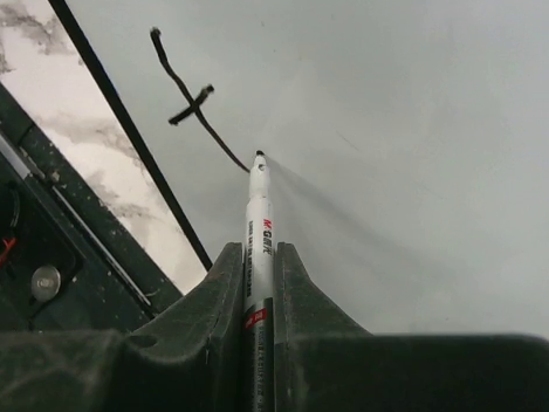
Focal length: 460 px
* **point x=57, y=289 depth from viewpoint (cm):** 38.6
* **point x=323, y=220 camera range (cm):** 21.2
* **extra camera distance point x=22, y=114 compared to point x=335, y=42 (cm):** 30.5
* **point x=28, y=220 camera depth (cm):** 40.9
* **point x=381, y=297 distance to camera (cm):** 24.6
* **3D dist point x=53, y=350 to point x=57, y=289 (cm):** 39.1
